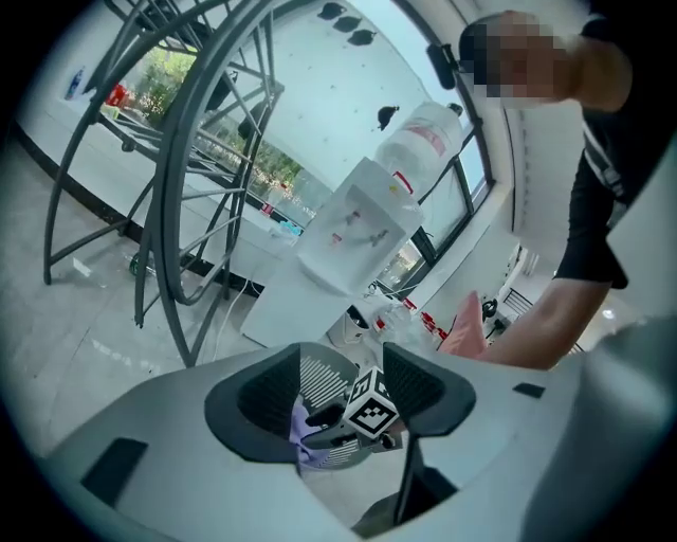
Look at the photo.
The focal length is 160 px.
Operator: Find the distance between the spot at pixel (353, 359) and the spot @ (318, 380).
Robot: ~21.6 inches
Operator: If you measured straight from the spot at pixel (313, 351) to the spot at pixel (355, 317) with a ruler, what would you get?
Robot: ~26.6 inches
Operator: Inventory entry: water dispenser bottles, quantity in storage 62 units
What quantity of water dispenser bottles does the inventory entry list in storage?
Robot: 62 units
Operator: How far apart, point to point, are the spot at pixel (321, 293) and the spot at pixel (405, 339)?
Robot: ~32.6 inches
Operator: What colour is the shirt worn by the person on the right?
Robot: Black
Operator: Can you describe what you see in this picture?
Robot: Your wide-angle view shows your gripper in front, a white water dispenser with a big bottle, a dark metal frame on the left, windows behind, and a person in dark clothing on the right.
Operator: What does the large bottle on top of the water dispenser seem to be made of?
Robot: It seems to be made of clear plastic.
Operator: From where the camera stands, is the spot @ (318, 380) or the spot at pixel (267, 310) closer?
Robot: the spot @ (318, 380)
